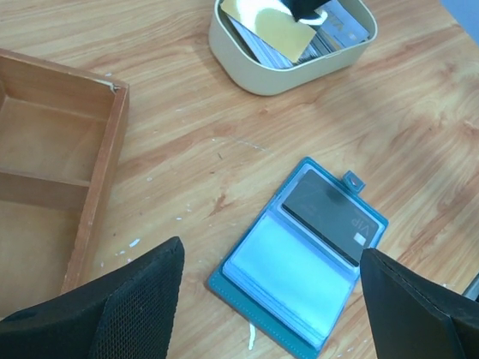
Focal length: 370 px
Query: Is the wooden tray @ (16, 119) less or more of a hazard to an arm working on the right side of the view than to one on the left?
Result: less
Query: If the photo were flipped horizontally, which side would the wooden tray @ (16, 119) be on, right or left?
Result: right
